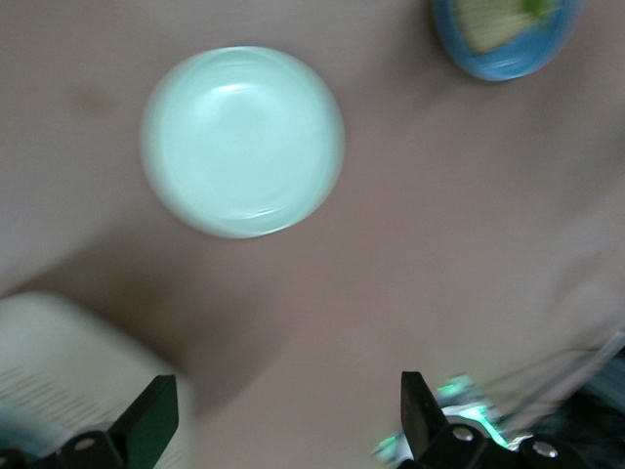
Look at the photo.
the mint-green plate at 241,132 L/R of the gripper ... Left
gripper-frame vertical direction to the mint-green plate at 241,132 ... Up
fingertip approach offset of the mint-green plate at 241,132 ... 27.2cm
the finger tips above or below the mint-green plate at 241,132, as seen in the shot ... Below
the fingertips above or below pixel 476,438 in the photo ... Above
